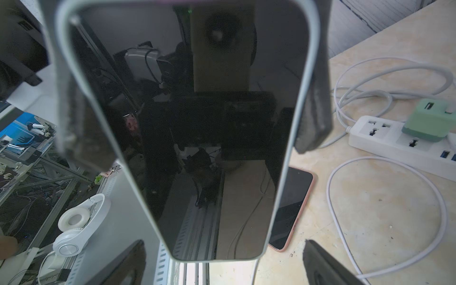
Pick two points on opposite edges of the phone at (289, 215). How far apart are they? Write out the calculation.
Actual size ~ 14.3 cm
Endpoints: (280, 251), (302, 170)
Size in the image = sqrt((302 - 280)**2 + (251 - 170)**2) = 84 px
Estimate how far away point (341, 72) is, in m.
0.414
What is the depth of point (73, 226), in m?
0.570
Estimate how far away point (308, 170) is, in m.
0.317
